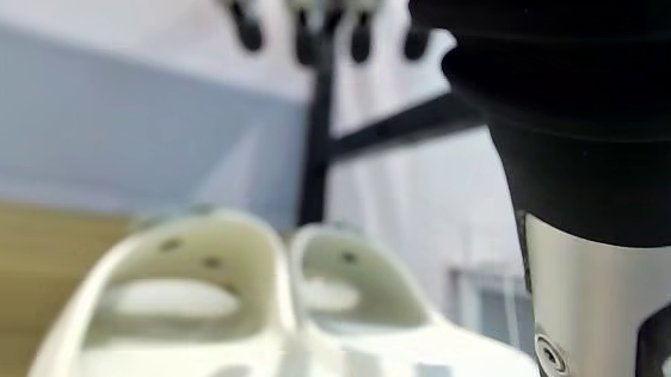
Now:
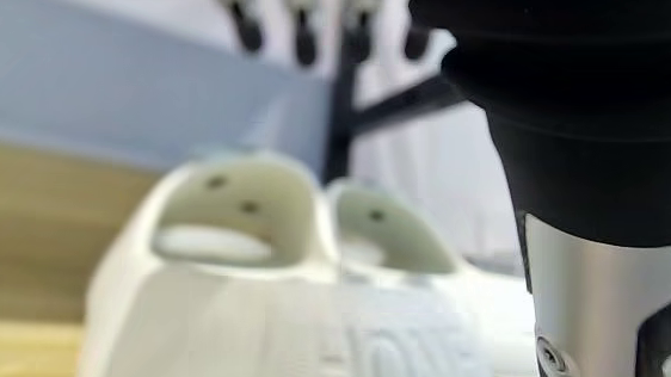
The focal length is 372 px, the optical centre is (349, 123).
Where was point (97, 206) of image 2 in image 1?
[49, 257]
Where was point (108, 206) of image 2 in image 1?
[61, 257]
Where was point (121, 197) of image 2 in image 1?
[76, 245]
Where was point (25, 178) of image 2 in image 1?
out of view
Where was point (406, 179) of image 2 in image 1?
[387, 206]
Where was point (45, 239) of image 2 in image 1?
out of view
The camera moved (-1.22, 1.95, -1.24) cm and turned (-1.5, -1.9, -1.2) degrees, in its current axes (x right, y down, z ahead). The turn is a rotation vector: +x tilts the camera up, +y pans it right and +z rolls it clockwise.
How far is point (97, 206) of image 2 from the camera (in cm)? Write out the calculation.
In image 1: (49, 257)
Lens distortion: small
With the camera's turn undone = (49, 257) rotated by (1.5, 1.9, 1.2) degrees = (69, 237)
Parallax in y = 237 - 206 = 31 px
Pixels from centre = 237 - 123 = 114 px
Depth = (focal length · move down - pixels from centre · move ahead) / parallax = (372 · 1.95 - 114 · (-1.24)) / 31 = (725.4 - (-141.36)) / 31 = 866.76 / 31 = 28.0 cm
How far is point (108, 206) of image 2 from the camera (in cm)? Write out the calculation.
In image 1: (61, 257)
Lens distortion: small
With the camera's turn undone = (61, 257) rotated by (1.5, 1.9, 1.2) degrees = (80, 237)
Parallax in y = 237 - 206 = 31 px
Pixels from centre = 237 - 123 = 114 px
Depth = (focal length · move down - pixels from centre · move ahead) / parallax = (372 · 1.95 - 114 · (-1.24)) / 31 = (725.4 - (-141.36)) / 31 = 866.76 / 31 = 28.0 cm
